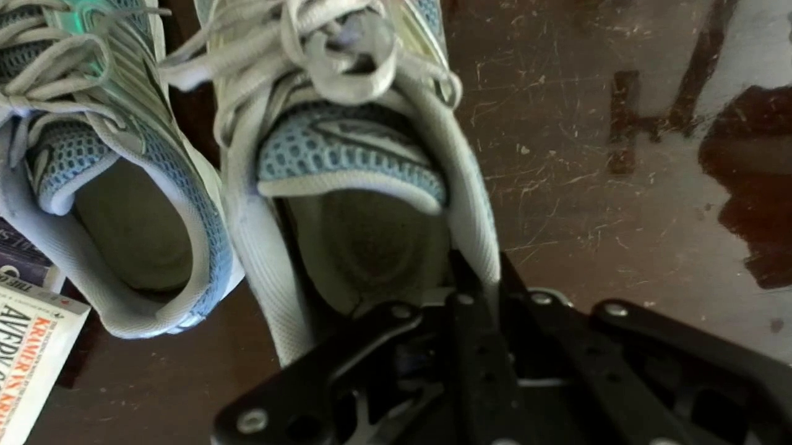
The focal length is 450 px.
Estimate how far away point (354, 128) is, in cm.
12.4
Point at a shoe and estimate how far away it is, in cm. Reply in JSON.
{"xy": [339, 136], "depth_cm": 12.1}
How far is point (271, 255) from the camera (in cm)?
13.1
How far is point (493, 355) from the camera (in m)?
0.096
